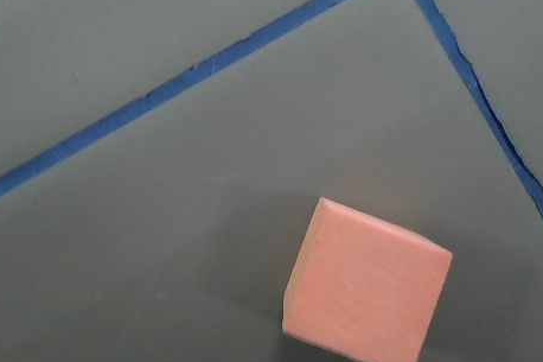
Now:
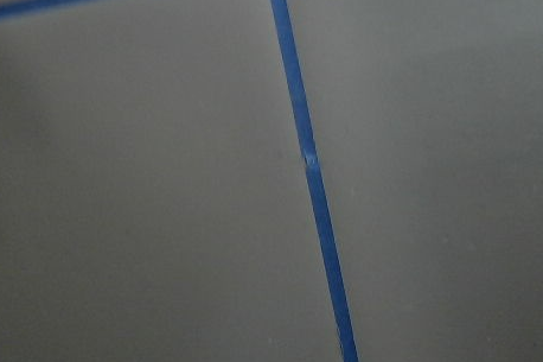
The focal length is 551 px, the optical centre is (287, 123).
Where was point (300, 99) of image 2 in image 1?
out of view
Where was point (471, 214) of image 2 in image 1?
out of view
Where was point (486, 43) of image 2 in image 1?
[43, 329]
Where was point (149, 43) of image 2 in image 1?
out of view
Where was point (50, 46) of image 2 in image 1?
out of view
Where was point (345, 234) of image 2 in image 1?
out of view
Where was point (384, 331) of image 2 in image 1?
out of view
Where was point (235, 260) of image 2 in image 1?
out of view
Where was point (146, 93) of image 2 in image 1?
out of view
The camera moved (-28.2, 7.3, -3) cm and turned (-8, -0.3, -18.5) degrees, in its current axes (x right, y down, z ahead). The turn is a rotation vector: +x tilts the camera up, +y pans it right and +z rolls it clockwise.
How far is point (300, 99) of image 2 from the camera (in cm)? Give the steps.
Same point in image 1: out of view, so can't triangulate
Depth by eye ≈ 35.1 cm
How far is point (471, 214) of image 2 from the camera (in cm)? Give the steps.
Same point in image 1: out of view, so can't triangulate
Depth by eye ≈ 35.7 cm
